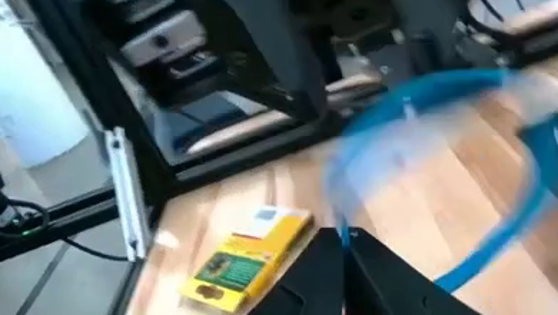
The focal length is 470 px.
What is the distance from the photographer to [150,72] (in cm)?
18.8

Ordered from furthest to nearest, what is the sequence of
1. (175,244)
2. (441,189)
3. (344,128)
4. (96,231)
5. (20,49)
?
(20,49)
(96,231)
(344,128)
(175,244)
(441,189)

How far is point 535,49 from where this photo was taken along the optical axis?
504mm

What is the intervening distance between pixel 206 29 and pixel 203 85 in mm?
37

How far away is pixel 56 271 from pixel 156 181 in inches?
87.97

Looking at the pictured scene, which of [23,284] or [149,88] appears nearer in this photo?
[149,88]

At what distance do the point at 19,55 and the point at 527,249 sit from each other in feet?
13.54

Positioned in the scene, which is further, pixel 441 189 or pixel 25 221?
pixel 25 221

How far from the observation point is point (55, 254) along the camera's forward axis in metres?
2.65

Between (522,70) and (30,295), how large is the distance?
8.220ft

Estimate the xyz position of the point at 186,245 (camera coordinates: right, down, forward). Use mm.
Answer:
(-93, 89, 472)

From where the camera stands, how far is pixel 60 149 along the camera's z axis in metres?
3.97

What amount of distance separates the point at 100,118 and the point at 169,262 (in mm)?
189

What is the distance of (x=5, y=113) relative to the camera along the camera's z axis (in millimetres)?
3722

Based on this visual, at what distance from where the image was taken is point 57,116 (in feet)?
12.86

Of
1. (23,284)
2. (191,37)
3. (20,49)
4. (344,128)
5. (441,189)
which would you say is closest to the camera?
(191,37)

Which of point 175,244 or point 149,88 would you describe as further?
point 175,244

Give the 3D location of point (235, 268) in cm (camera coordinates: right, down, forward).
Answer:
(-3.6, 9.2, 38.5)

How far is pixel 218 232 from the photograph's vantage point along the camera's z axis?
468 millimetres

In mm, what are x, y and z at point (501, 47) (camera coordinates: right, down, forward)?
(253, -125, 520)

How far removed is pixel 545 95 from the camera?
443 millimetres

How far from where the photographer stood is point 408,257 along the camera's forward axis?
331 millimetres

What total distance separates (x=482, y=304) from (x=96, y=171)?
331.9 cm
